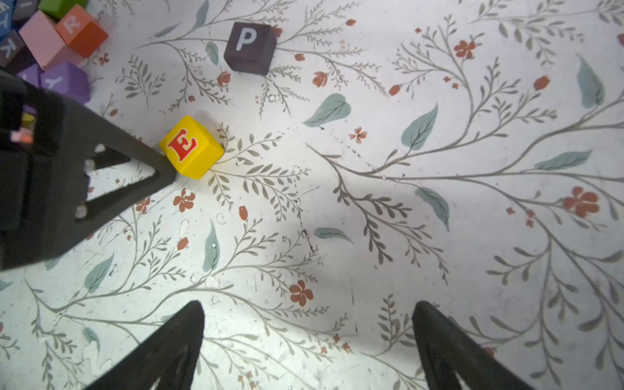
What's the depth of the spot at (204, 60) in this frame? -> It's roughly 0.18 meters from the lens.
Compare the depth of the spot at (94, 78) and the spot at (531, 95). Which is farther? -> The spot at (94, 78) is the more distant one.
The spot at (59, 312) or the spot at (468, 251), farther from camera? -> The farther one is the spot at (59, 312).
